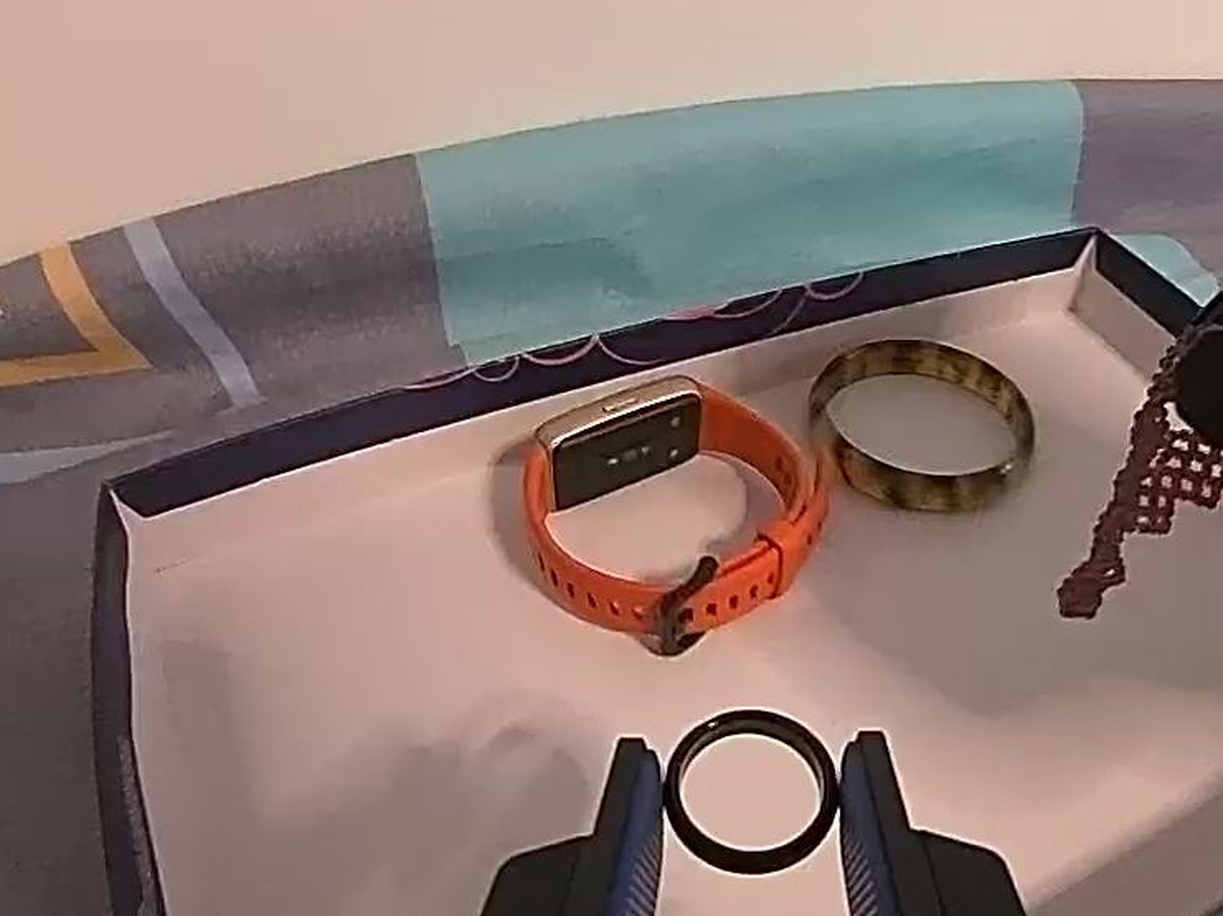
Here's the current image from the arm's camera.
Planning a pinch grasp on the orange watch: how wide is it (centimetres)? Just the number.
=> 6.7
